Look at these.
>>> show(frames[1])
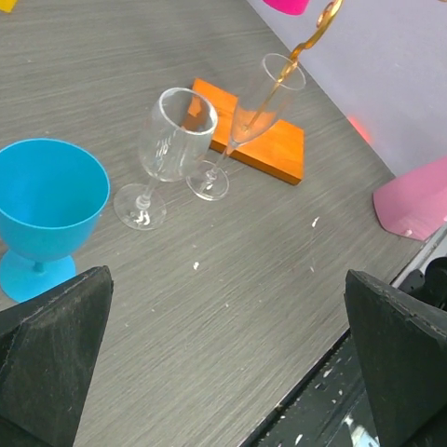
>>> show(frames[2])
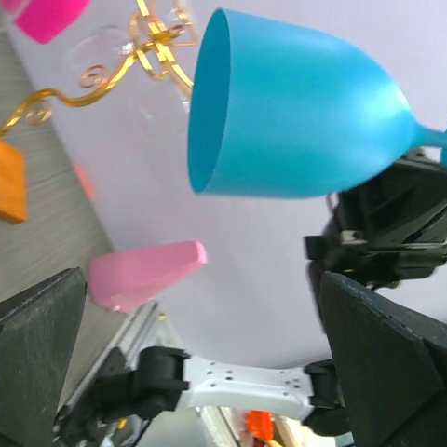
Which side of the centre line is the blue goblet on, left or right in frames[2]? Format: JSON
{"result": "right"}

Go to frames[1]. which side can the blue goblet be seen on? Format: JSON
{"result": "left"}

